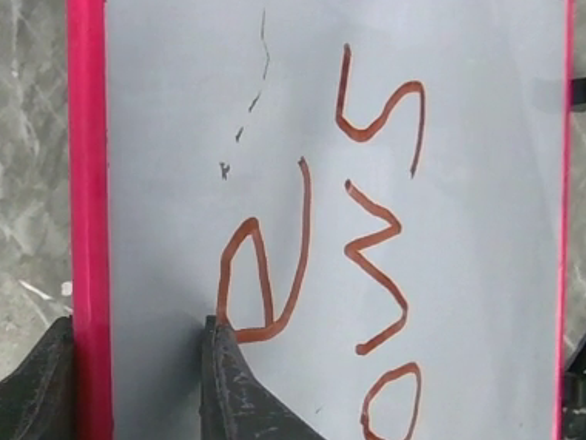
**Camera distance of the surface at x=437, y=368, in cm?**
23.8 centimetres.

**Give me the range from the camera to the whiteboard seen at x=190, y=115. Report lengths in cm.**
14.5 centimetres.

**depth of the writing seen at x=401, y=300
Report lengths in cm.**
21.9 centimetres.

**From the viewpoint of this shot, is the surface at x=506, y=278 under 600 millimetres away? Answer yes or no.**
Yes.

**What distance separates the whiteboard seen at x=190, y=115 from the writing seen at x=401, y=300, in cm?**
10.4 centimetres.

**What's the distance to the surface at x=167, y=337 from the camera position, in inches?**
5.5 inches.

